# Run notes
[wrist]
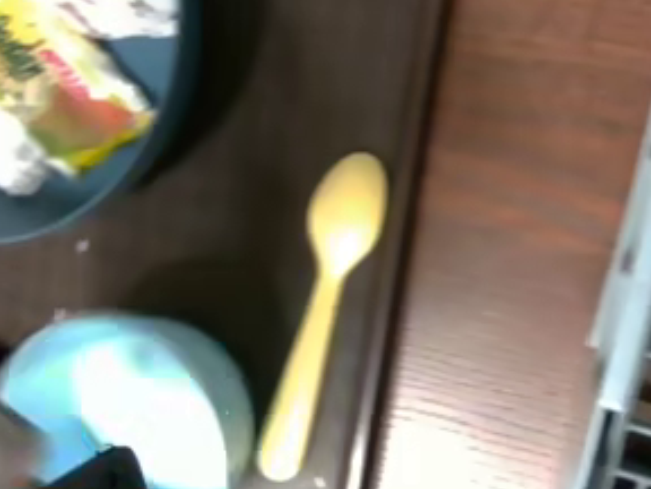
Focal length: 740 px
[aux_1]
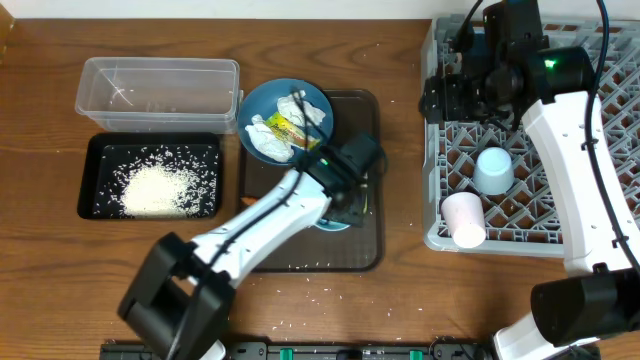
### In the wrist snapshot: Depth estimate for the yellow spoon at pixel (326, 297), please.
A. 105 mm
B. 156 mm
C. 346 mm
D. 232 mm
C. 346 mm

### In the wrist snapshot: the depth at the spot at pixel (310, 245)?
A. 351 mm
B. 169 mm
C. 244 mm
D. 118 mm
A. 351 mm

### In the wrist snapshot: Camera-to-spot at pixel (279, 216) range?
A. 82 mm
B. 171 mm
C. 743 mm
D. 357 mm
D. 357 mm

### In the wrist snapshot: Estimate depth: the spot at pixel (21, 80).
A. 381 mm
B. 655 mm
A. 381 mm

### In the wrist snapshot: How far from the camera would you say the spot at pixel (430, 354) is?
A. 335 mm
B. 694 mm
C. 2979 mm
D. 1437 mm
A. 335 mm

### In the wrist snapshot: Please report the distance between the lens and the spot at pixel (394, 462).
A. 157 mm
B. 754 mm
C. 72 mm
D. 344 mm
D. 344 mm

